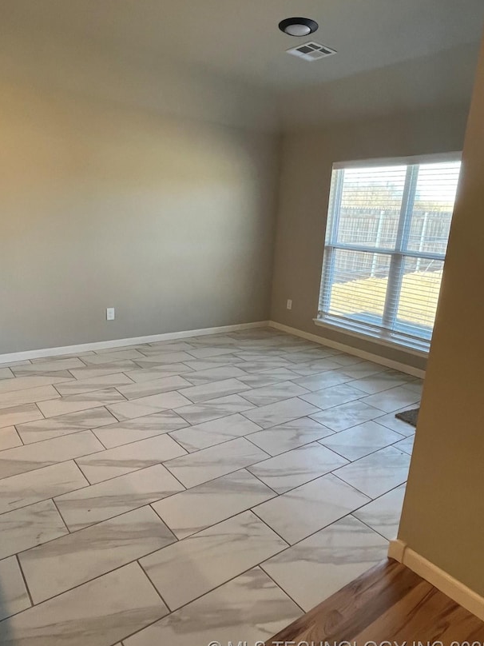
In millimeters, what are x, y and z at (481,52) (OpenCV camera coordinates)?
(724, -818, 1370)

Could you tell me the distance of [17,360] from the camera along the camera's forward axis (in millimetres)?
3946

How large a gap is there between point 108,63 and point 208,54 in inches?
31.9

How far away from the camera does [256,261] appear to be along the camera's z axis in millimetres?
5396

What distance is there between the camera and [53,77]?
358cm

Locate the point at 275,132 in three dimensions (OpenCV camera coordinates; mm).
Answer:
(384, -2157, 5112)

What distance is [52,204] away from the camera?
3859mm

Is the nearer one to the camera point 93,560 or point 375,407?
point 93,560

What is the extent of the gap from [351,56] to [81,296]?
3.01 m

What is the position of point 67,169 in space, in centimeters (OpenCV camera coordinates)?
(-150, -131, 387)

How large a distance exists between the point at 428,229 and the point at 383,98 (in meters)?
1.18

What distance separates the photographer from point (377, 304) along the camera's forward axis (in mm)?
4439

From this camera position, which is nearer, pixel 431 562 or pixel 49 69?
pixel 431 562

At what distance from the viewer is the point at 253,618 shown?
1.55 m

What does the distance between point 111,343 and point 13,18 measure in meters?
2.68

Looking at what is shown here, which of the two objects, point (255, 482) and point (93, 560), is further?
point (255, 482)

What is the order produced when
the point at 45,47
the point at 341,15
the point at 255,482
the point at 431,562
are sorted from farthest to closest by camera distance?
1. the point at 45,47
2. the point at 341,15
3. the point at 255,482
4. the point at 431,562

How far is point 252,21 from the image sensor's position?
9.58 ft

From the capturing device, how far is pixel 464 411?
1512 mm

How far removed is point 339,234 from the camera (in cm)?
474

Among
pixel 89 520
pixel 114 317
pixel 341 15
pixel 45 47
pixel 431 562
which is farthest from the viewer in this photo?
pixel 114 317

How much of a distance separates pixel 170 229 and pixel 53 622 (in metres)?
3.69

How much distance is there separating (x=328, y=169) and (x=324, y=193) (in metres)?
0.24
